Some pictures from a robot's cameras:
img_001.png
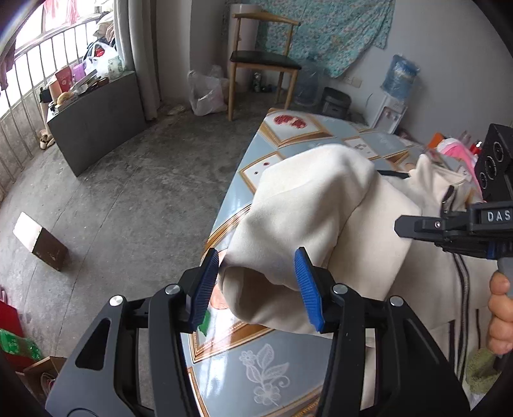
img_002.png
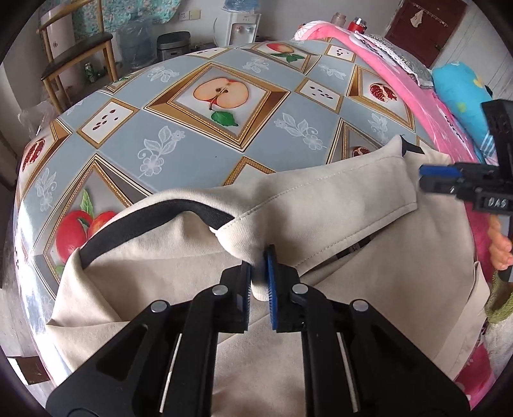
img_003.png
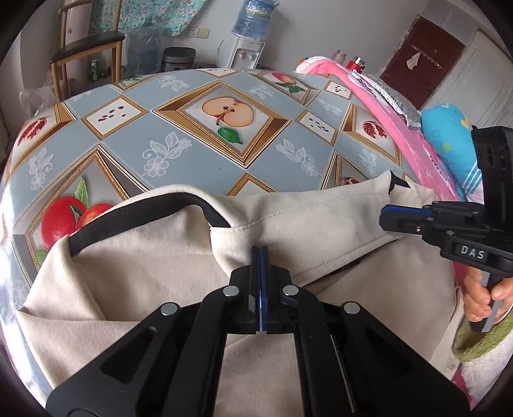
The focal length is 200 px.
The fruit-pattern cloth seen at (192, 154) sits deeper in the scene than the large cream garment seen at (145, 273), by 7.2 centimeters.
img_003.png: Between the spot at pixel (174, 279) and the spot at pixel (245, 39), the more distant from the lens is the spot at pixel (245, 39).
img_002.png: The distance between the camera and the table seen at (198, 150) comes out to 16.5 centimeters.
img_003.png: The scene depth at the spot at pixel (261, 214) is 12.1 centimeters.
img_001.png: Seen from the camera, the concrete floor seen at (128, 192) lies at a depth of 75.4 centimeters.
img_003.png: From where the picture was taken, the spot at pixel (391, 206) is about 15.3 centimeters away.
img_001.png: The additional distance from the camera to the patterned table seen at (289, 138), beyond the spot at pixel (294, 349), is 17.4 centimeters.
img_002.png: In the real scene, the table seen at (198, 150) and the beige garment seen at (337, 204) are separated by 12.3 centimeters, point to point.
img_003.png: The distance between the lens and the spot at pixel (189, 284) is 10.6 centimeters.
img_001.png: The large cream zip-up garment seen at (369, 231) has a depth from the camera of 12.2 centimeters.
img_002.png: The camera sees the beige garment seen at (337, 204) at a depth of 13.2 centimeters.
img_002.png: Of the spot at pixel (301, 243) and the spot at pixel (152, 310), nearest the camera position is the spot at pixel (152, 310).
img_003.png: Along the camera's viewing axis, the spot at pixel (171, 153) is 16.4 centimeters out.
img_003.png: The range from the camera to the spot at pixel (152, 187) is 13.9 centimeters.
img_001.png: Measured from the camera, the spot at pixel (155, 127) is 105.5 centimeters away.
